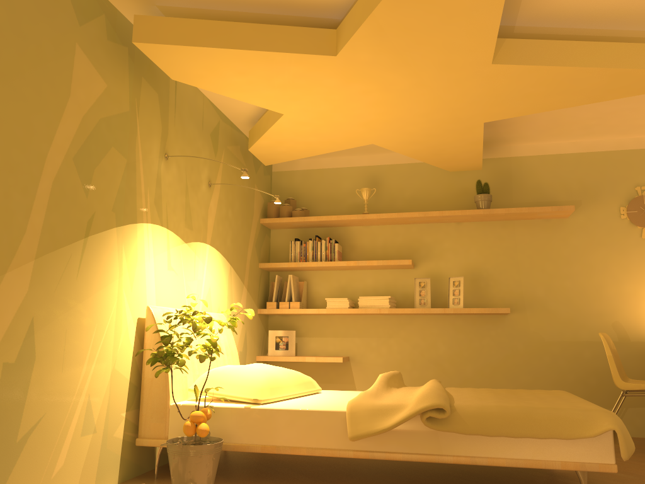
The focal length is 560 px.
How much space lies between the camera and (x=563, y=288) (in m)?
4.59

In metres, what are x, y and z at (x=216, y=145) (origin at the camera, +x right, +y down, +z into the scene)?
(-0.78, -0.70, 4.09)

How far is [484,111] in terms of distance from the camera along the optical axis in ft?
11.6

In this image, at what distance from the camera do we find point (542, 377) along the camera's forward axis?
4.51 meters

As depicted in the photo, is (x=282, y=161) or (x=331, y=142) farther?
(x=282, y=161)

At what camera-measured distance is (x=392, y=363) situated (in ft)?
15.7

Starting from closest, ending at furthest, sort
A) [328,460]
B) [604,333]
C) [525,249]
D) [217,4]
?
[217,4] < [328,460] < [604,333] < [525,249]

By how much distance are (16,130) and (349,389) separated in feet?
11.4

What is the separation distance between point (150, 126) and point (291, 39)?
96 cm

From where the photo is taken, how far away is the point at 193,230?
3684 mm

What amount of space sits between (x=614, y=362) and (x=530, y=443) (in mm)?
1691

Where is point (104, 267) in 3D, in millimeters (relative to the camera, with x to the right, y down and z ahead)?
(-1065, 124, 2725)

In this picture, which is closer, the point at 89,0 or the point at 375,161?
the point at 89,0

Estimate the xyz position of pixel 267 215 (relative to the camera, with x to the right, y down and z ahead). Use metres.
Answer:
(-0.50, -0.24, 5.04)

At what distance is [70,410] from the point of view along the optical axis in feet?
8.05

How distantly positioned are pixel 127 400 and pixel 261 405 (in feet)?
2.28

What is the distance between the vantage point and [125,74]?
2.95 m

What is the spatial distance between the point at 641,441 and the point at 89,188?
4131mm

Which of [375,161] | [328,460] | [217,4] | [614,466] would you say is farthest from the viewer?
[375,161]

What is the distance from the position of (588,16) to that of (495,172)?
6.66 ft

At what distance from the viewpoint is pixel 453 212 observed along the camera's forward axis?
4.60 m

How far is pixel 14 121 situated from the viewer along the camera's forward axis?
2191 millimetres
